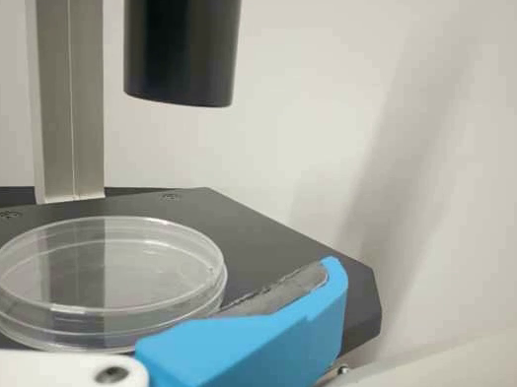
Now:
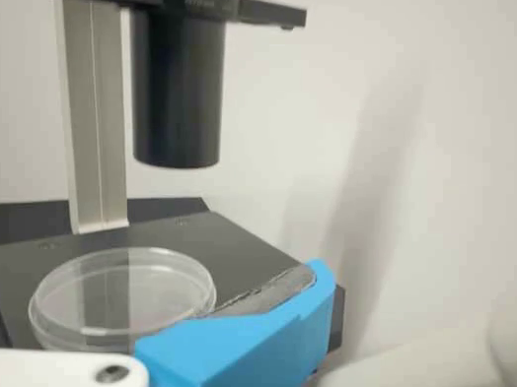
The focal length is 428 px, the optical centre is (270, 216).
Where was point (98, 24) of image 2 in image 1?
out of view
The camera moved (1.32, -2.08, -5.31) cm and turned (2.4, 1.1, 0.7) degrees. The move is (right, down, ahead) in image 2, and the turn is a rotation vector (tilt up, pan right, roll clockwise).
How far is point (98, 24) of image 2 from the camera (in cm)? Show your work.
Same point in image 1: out of view, so can't triangulate
Depth ≈ 30.6 cm
